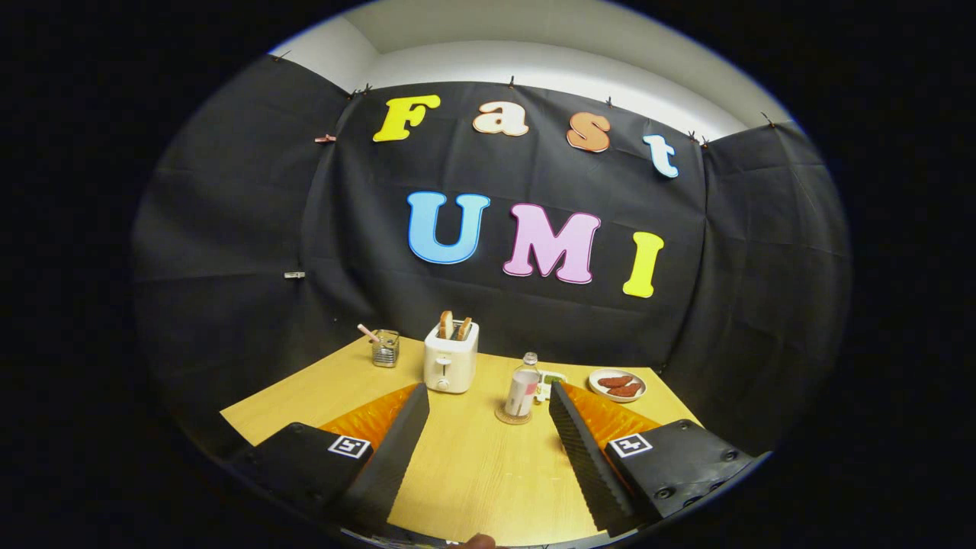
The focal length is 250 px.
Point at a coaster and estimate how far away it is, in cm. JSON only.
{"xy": [512, 419], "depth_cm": 50.1}
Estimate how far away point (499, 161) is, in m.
0.899
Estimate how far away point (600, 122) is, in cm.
86.5
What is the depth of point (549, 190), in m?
0.912
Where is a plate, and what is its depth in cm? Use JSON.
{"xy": [618, 384], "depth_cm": 67.8}
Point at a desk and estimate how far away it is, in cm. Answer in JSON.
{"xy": [473, 465], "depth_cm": 34.1}
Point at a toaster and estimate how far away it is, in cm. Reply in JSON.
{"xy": [451, 357], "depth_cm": 57.1}
